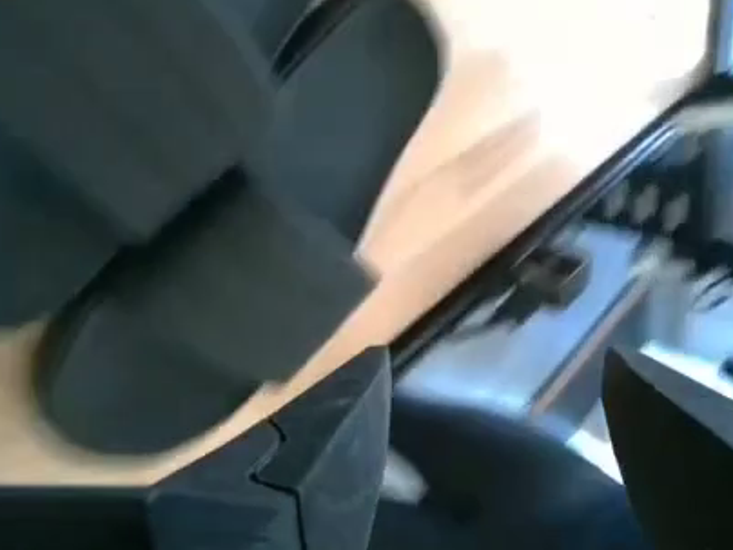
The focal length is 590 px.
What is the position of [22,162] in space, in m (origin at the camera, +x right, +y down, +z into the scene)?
(-0.103, -0.034, 0.187)

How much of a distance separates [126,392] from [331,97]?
0.152m

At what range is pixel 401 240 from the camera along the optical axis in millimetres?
365

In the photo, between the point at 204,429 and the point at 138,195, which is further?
the point at 204,429

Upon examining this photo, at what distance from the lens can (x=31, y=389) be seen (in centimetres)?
24.1

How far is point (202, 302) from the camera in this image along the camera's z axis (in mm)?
230

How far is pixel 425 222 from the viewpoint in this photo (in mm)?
375

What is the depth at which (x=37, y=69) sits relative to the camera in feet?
0.572

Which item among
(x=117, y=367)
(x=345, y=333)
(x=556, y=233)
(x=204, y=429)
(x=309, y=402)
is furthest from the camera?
(x=556, y=233)

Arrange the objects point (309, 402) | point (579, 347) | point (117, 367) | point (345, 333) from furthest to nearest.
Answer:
point (579, 347)
point (345, 333)
point (117, 367)
point (309, 402)

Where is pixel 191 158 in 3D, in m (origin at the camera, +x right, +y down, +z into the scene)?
(-0.061, -0.041, 0.212)

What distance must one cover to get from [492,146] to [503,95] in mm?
35

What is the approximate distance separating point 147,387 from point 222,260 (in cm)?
7.3

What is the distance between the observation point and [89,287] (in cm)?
22.7

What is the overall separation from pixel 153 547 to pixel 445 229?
365mm

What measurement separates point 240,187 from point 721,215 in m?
0.741

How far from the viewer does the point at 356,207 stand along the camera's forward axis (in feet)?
0.964

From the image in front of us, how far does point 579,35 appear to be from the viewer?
1.433 feet

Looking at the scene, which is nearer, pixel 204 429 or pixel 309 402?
pixel 309 402

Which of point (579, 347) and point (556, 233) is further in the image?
point (579, 347)

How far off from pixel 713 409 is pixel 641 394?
0.010 meters

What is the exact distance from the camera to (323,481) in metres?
0.066

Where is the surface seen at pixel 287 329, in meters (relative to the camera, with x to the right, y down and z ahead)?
(-0.032, 0.022, 0.247)
